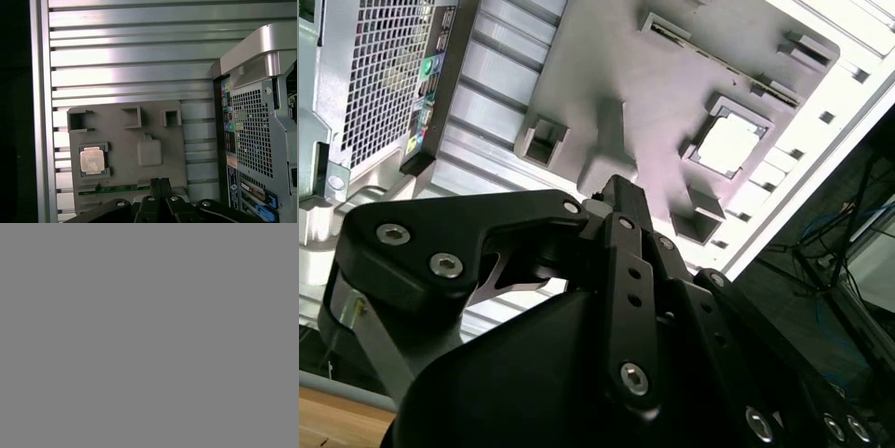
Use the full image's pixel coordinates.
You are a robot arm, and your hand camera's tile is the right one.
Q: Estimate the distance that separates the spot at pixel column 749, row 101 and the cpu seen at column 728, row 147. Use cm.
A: 4.2 centimetres.
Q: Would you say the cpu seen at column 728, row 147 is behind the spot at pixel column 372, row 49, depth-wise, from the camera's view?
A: Yes.
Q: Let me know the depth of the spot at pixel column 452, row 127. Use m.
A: 0.350 metres.
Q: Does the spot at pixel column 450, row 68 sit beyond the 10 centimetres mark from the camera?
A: Yes.
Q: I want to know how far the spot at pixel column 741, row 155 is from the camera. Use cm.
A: 33.1 centimetres.
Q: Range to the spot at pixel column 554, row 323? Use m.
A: 0.079 metres.
